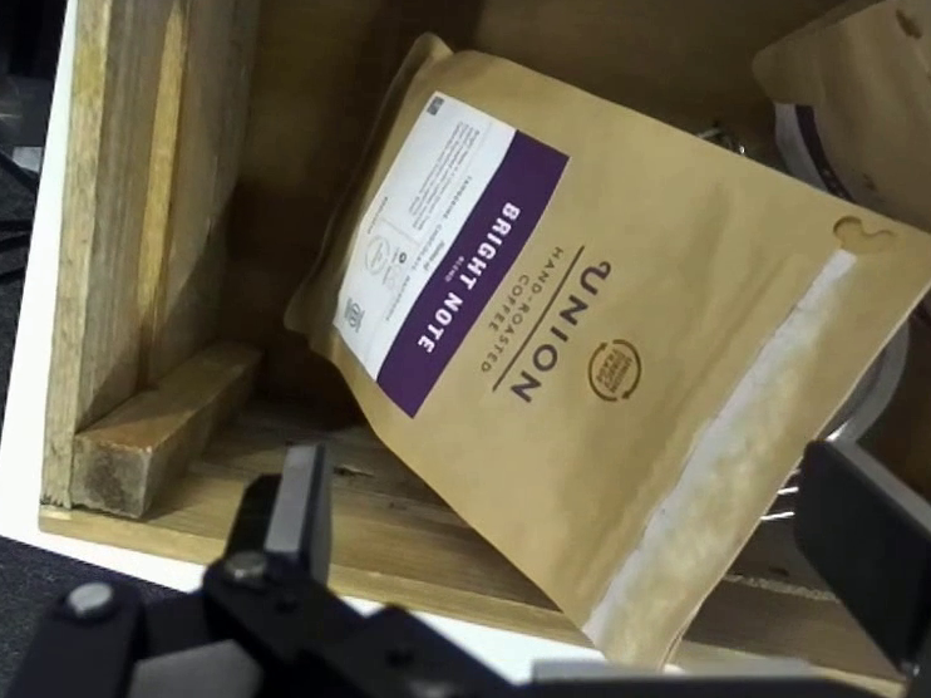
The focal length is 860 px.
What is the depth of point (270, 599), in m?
0.11
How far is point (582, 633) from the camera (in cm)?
24.4
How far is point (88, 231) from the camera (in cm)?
23.5
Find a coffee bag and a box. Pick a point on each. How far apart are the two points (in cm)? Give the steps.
Coffee bag: pixel (643, 281), depth ≈ 23.4 cm
Box: pixel (97, 192), depth ≈ 23.3 cm
Offset across the image ≈ 15.0 cm
Depth offset = 23.4 - 23.3 = 0.1 cm
Straight-line distance = sqrt(offset across the image^2 + depth offset^2) = sqrt(15.0^2 + 0.1^2) = 15.0 cm
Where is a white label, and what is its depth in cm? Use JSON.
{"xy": [423, 217], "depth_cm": 28.9}
